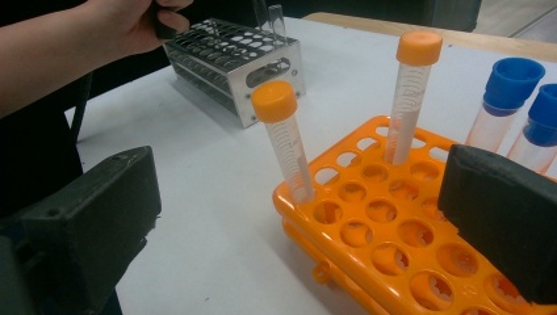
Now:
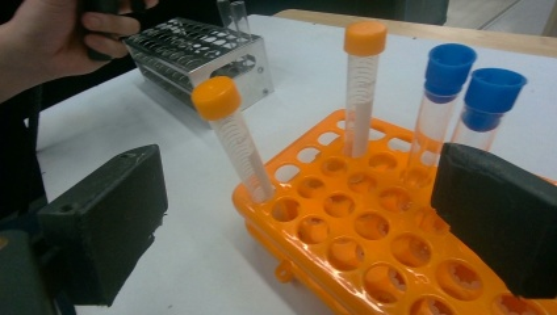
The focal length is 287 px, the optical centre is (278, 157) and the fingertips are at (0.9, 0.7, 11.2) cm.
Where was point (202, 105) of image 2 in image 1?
[261, 108]
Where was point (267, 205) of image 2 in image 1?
[308, 206]
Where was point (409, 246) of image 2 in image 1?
[450, 255]
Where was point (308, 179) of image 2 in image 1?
[347, 183]
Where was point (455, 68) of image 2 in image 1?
[521, 83]
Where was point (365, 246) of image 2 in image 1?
[410, 253]
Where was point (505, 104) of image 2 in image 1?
out of view
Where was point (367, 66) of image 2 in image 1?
[417, 75]
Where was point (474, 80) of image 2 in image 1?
[542, 95]
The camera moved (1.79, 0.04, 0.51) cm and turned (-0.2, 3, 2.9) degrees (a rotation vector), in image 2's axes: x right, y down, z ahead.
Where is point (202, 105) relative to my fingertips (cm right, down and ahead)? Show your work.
In image 1: (261, 108)
Lens distortion: small
Without the rotation = (261, 108) rotated by (0.2, -3, -2.9) degrees = (243, 108)
Disparity in x = 243 - 202 = 41 px
Pixels from centre = 243 - 278 = -35 px
Depth = (focal length · move right - pixels from centre · move ahead) / disparity = (287 · 1.79 - (-35) · 0.51) / 41 = (513.73 - (-17.85)) / 41 = 531.58 / 41 = 13.0 cm
Right of the camera = (x - centre x) · depth / focal length = (202 - 278) · 13.0 / 287 = -3.4 cm
Down from the camera = (y - centre y) · depth / focal length = (105 - 157) · 13.0 / 287 = -2.4 cm
Offset = (right, down, depth) - fingertips = (-3.4, -2.4, 13.0) - (0.9, 0.7, 11.2) = (-4.3, -3.1, 1.8) cm
Is that point where the fingertips would close? no
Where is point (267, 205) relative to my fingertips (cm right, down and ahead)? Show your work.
In image 1: (308, 206)
Lens distortion: small
Without the rotation = (308, 206) rotated by (0.2, -3, -2.9) degrees = (295, 204)
Disparity in x = 295 - 267 = 28 px
Pixels from centre = 295 - 278 = 17 px
Depth = (focal length · move right - pixels from centre · move ahead) / disparity = (287 · 1.79 - 17 · 0.51) / 28 = (513.73 - 8.67) / 28 = 505.06 / 28 = 18.0 cm
Right of the camera = (x - centre x) · depth / focal length = (267 - 278) · 18.0 / 287 = -0.7 cm
Down from the camera = (y - centre y) · depth / focal length = (205 - 157) · 18.0 / 287 = 3.0 cm
Offset = (right, down, depth) - fingertips = (-0.7, 3.0, 18.0) - (0.9, 0.7, 11.2) = (-1.6, 2.3, 6.8) cm
Is that point where the fingertips would close? no
